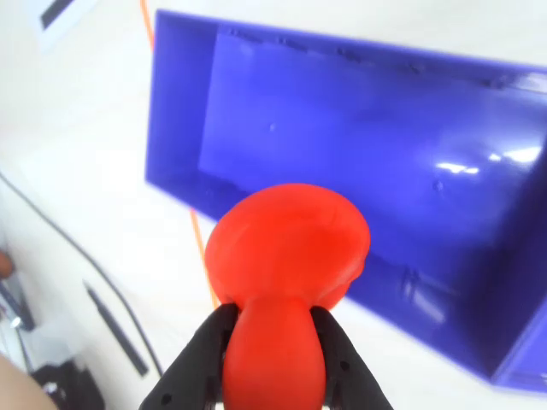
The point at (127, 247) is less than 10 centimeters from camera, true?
No
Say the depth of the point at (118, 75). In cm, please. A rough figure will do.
About 30 centimeters
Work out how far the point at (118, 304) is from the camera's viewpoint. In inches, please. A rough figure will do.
About 14 inches
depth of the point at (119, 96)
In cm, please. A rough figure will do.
About 31 centimeters
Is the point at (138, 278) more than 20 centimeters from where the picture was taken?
Yes
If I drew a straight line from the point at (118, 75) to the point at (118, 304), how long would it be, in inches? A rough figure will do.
About 10 inches
